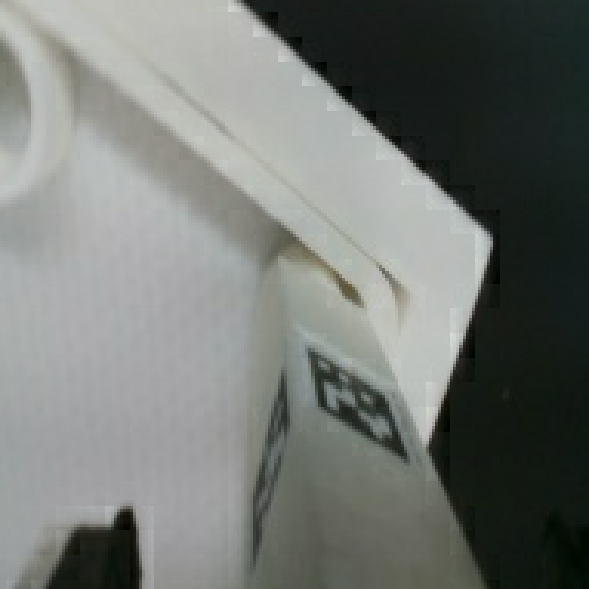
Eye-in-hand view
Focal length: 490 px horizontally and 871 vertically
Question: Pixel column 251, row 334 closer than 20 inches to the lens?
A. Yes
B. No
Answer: A. Yes

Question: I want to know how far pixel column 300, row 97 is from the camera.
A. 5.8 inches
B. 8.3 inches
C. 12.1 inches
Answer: A. 5.8 inches

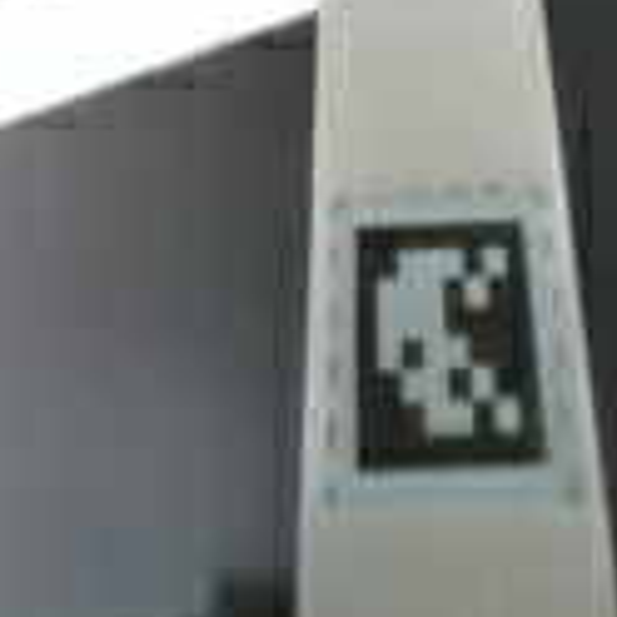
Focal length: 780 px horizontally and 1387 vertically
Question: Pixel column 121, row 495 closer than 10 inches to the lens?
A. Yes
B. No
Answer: B. No

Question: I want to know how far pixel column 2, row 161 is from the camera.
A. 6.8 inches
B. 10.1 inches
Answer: B. 10.1 inches

